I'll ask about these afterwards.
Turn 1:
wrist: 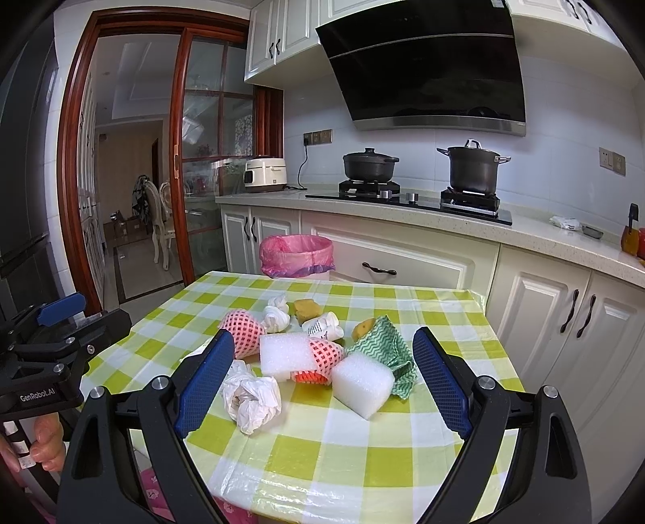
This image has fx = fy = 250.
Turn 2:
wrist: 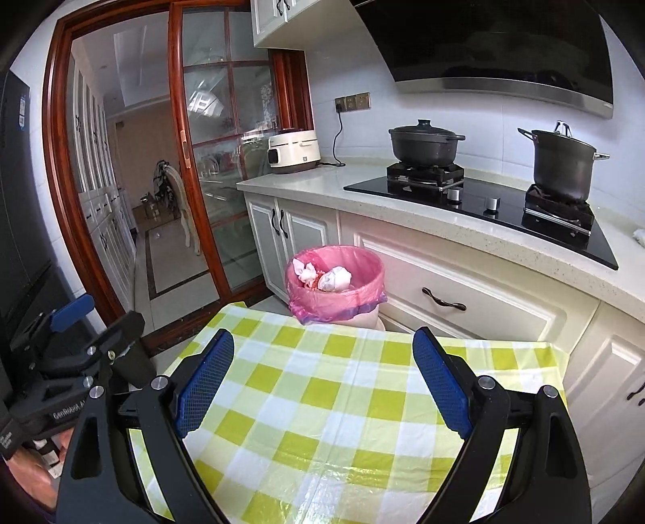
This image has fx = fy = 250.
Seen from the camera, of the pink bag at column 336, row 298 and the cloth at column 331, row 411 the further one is the pink bag.
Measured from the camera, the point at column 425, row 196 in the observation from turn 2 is 60 cm away.
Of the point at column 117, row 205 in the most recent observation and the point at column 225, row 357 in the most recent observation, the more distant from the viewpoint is the point at column 117, row 205 in the most recent observation.
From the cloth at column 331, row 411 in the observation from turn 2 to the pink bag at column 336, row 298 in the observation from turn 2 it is 24 cm.
